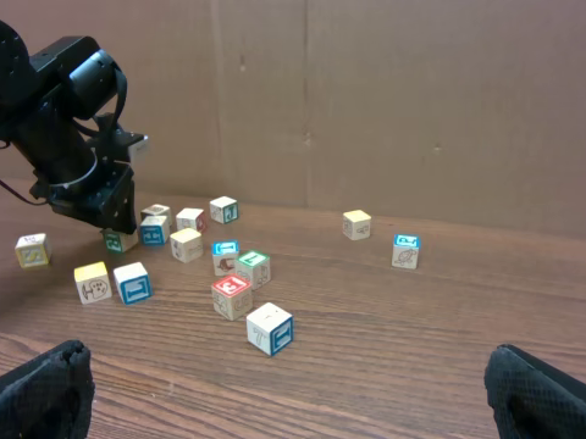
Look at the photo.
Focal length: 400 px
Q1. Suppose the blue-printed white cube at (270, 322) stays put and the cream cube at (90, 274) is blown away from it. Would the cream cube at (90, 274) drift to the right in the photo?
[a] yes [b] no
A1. b

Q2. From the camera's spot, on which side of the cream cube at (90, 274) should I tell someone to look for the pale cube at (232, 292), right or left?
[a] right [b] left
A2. a

